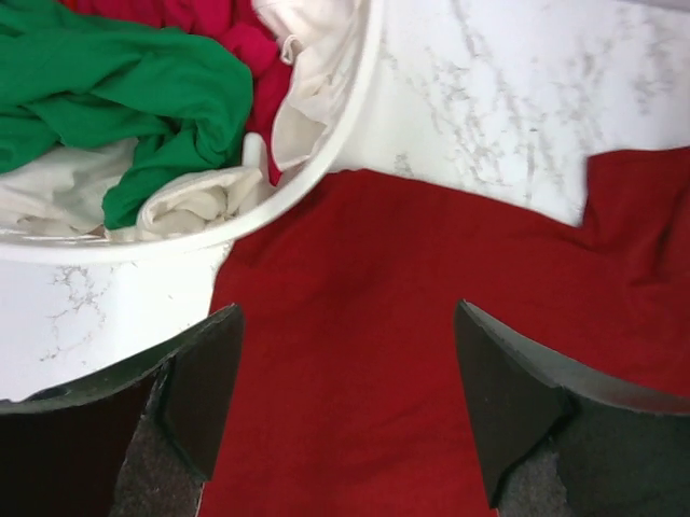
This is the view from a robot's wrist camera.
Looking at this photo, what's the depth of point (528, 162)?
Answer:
About 48.5 cm.
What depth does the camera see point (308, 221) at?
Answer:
About 43.5 cm.
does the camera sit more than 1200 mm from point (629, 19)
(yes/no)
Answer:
No.
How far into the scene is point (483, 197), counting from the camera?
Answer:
About 47.2 cm.
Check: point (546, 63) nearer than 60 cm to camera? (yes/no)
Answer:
Yes.
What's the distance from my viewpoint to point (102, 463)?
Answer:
About 6.5 cm.
